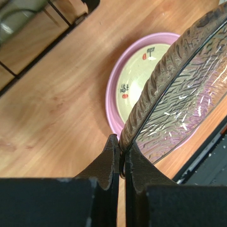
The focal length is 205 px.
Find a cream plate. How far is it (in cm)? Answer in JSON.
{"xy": [141, 75], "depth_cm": 32.7}
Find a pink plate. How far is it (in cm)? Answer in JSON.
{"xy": [112, 90], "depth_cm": 29.9}
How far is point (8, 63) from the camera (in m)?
0.253
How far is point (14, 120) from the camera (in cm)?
27.2
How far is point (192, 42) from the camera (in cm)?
9.5
